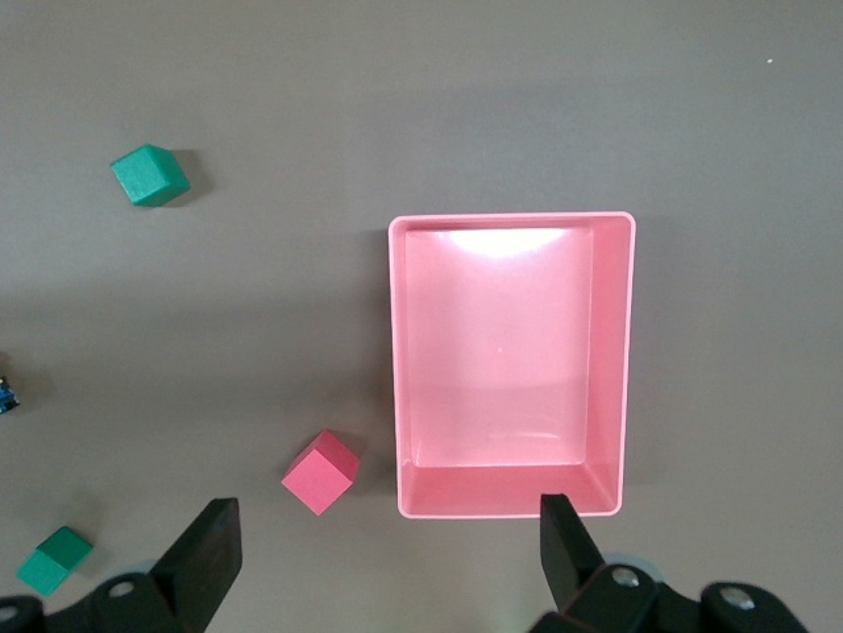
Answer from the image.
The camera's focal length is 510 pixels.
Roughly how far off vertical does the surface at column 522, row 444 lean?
90 degrees
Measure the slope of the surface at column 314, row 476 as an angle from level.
0 degrees
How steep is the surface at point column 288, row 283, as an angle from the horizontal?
0 degrees
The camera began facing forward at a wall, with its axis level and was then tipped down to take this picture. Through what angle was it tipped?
80 degrees
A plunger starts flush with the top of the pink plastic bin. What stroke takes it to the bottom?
3.7in
